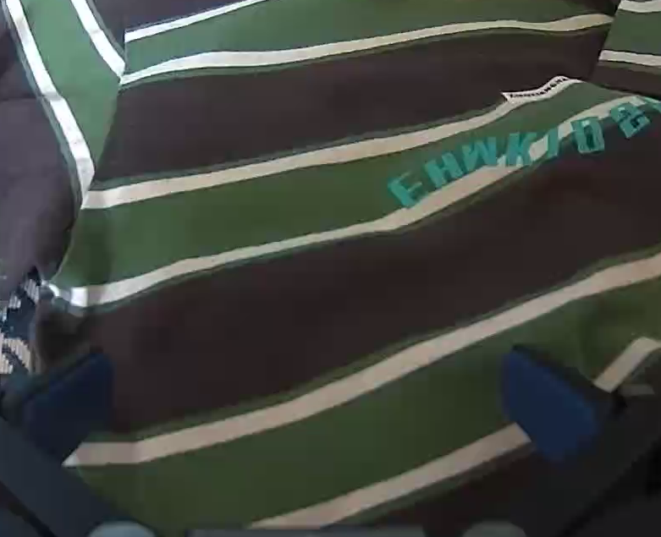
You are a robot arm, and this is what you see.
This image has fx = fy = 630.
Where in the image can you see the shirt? (378, 165)
